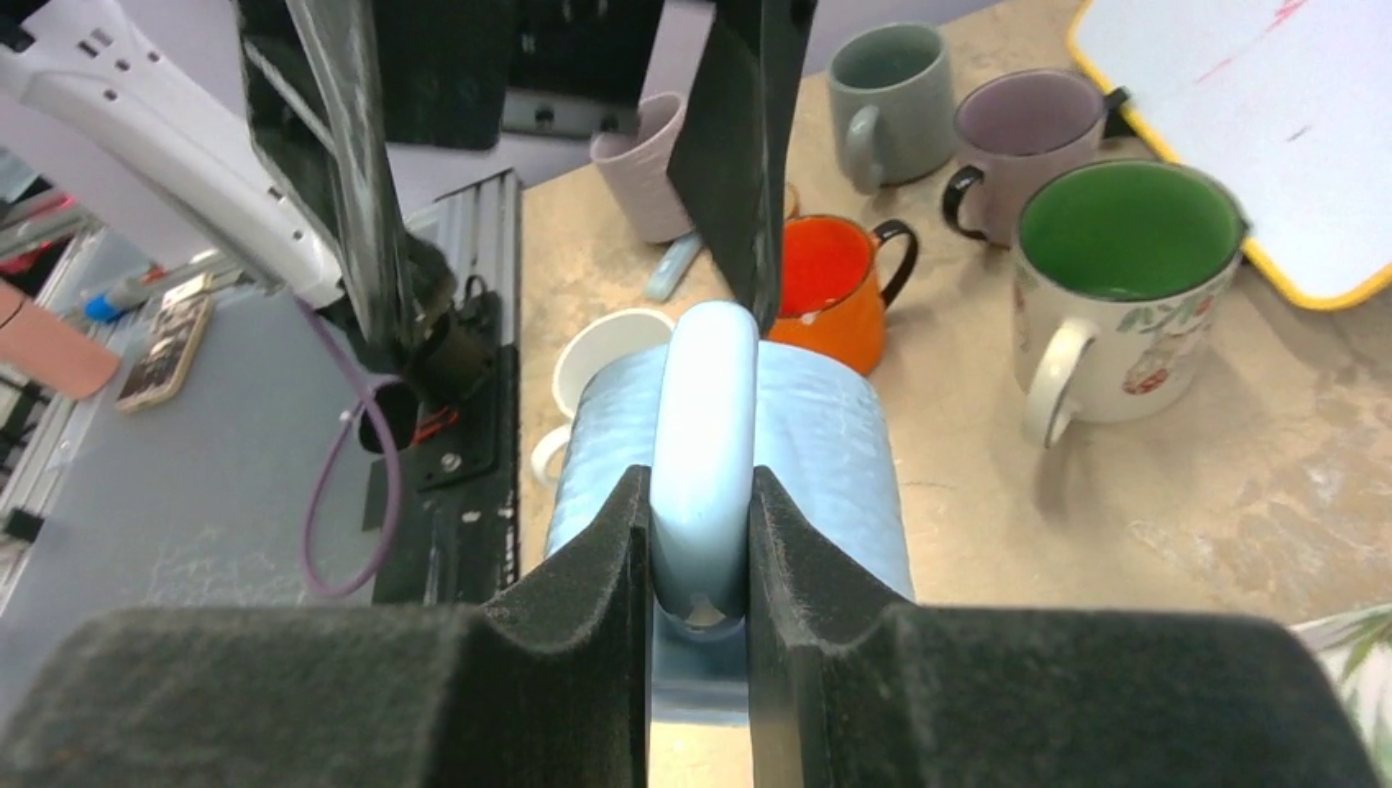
how long the green-lined mug near (1133, 229) in real life
Reply in plain English.
Answer:
Around 140 millimetres, longest side.
Along the viewing direction, how far away is the green-lined mug near (1133, 229)? Reply in plain English.
Answer:
Roughly 392 millimetres from the viewpoint.
What's the straight distance from the white mug near (626, 332) over to the green-lined mug near (1133, 229)? Reply in plain English.
Answer:
They're about 306 millimetres apart.
